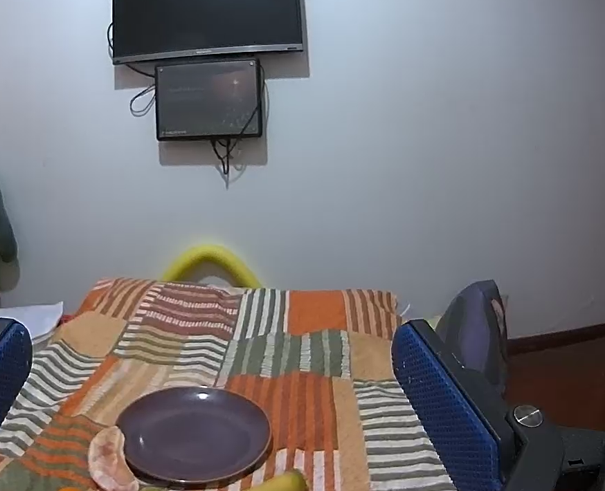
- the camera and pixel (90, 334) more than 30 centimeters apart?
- Yes.
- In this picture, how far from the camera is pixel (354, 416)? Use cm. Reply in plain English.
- Pixel (354, 416) appears at a camera distance of 56 centimeters.
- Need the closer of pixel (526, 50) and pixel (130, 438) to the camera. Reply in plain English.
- In the comparison between pixel (526, 50) and pixel (130, 438), the closer to the camera is pixel (130, 438).
